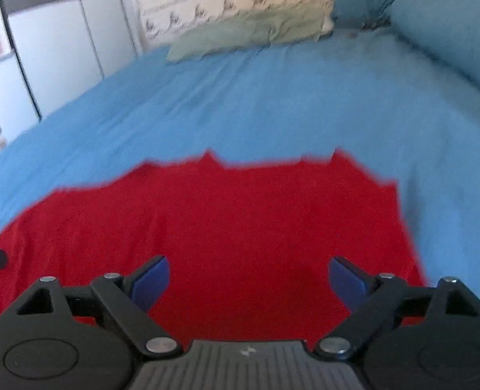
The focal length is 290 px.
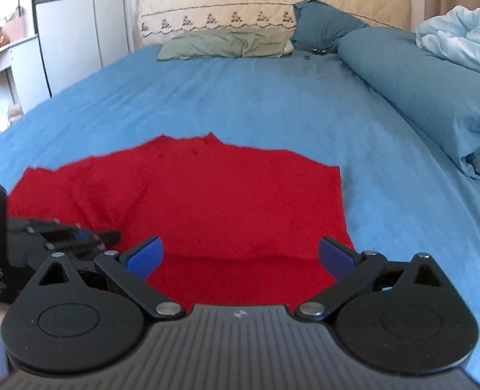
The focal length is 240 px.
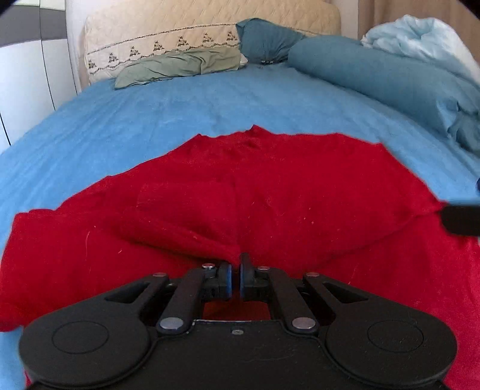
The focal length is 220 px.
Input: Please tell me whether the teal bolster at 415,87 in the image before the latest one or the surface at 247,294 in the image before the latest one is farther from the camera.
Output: teal bolster at 415,87 in the image before the latest one
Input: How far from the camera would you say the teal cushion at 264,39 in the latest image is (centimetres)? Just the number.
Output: 104.0
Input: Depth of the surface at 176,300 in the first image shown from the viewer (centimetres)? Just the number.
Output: 18.4
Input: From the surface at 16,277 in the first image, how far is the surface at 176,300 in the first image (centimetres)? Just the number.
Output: 18.4
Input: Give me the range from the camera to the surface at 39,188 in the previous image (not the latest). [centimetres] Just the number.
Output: 29.5
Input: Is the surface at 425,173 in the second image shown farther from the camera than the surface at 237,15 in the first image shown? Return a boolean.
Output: False
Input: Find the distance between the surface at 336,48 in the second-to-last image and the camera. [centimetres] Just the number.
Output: 102.7
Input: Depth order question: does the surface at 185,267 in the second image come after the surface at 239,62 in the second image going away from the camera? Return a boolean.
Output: False
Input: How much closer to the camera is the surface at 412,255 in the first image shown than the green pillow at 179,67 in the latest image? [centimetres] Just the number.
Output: 71.0
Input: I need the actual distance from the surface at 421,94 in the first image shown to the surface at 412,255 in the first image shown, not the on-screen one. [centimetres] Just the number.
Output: 31.4
